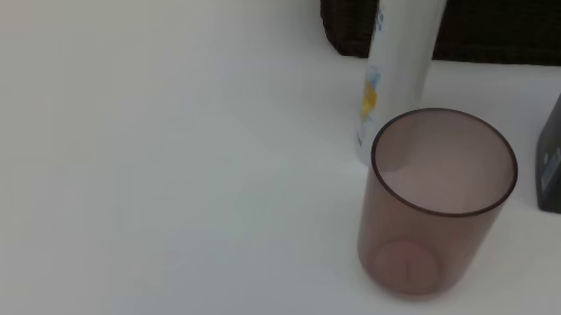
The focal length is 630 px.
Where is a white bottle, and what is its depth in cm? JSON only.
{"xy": [401, 58], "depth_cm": 34.7}
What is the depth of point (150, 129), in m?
0.448
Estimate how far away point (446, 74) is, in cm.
47.0
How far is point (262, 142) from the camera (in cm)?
43.7
